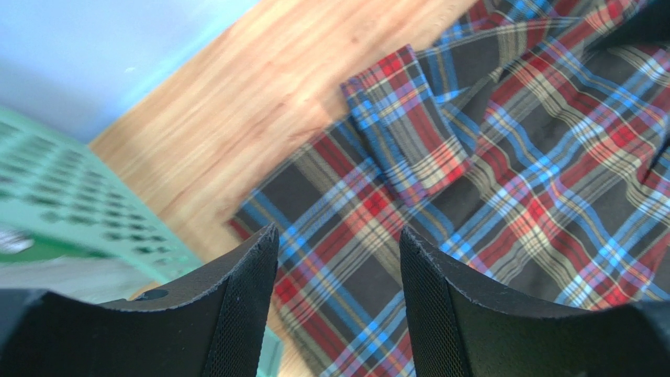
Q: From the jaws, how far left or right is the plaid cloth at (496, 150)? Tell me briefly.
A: Something like 155 mm to the right.
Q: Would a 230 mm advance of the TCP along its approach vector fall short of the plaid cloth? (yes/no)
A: No.
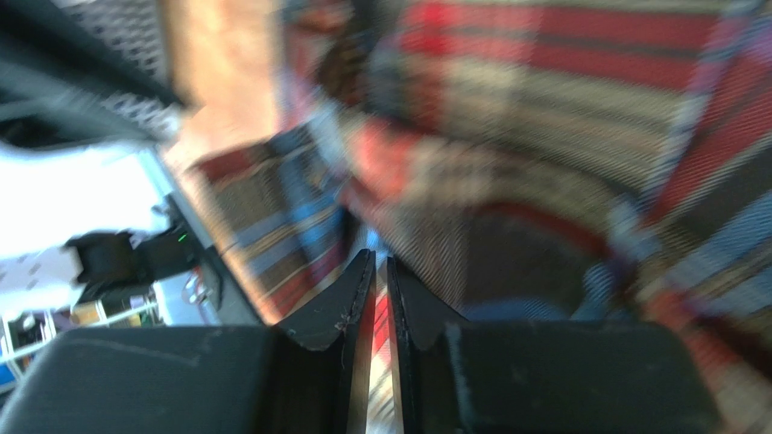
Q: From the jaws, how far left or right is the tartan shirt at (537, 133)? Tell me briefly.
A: Something like 50 mm to the right.
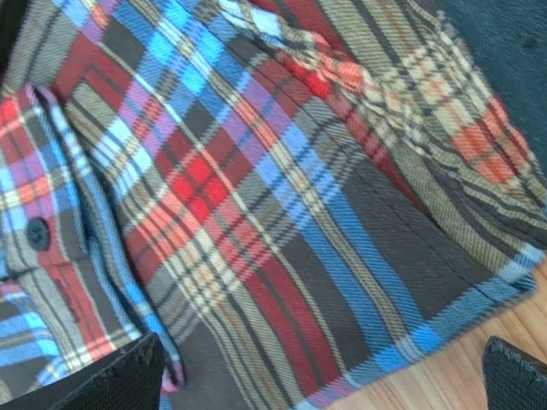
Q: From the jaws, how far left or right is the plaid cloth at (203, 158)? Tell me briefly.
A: Something like 39 mm to the left.
